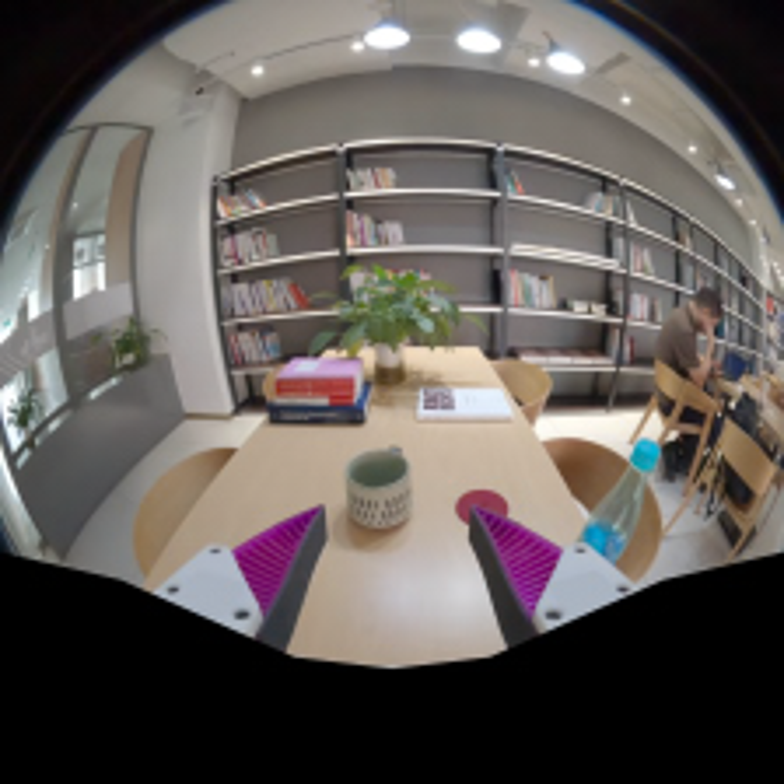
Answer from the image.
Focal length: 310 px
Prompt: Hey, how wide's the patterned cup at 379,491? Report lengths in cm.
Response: Around 8.6 cm

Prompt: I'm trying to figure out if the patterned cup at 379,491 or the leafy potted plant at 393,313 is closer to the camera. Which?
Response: The patterned cup

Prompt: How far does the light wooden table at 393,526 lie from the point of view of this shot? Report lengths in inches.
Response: Around 17.0 in

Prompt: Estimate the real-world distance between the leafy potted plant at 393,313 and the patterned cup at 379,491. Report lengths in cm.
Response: Around 51.1 cm

